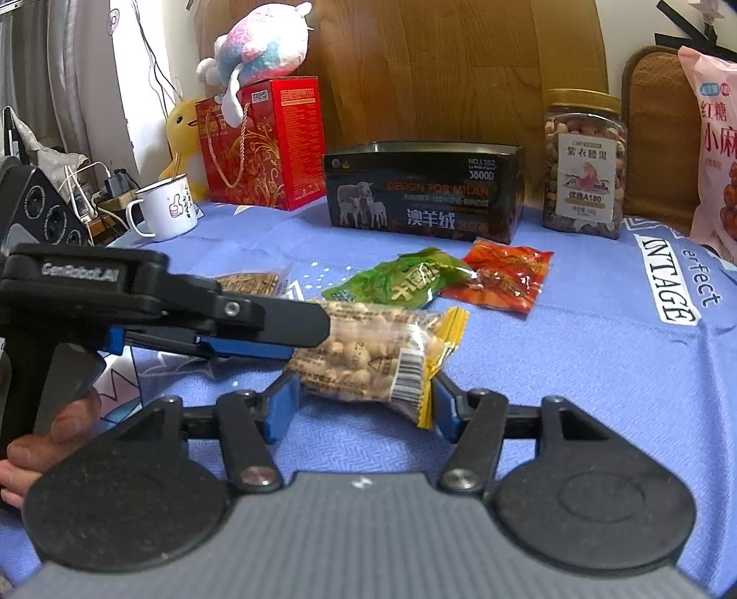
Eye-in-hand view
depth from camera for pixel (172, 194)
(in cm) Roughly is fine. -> About 43 cm from the camera.
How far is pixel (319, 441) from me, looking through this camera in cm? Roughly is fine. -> About 14 cm.
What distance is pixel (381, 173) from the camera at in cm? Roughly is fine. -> About 32 cm from the camera.
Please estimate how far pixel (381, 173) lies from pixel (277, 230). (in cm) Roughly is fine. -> They're about 13 cm apart.
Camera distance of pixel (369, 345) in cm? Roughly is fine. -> Roughly 14 cm from the viewpoint.
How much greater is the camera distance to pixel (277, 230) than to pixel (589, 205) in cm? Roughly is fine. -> Just about 9 cm.
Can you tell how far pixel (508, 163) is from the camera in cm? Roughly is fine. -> Somewhere near 26 cm.
